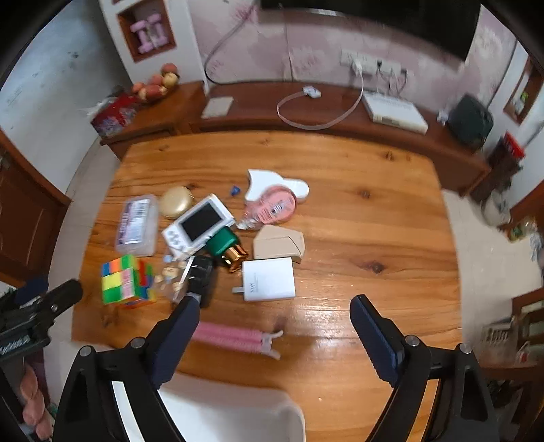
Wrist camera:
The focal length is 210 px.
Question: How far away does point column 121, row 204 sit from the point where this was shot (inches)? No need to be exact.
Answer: 12

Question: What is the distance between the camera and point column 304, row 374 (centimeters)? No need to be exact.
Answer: 21

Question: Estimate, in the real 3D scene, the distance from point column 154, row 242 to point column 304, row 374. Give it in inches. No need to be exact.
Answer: 10

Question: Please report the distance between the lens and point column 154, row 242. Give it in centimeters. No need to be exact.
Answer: 26

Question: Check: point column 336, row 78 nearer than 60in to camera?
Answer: Yes.

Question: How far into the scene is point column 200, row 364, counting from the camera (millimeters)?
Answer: 212

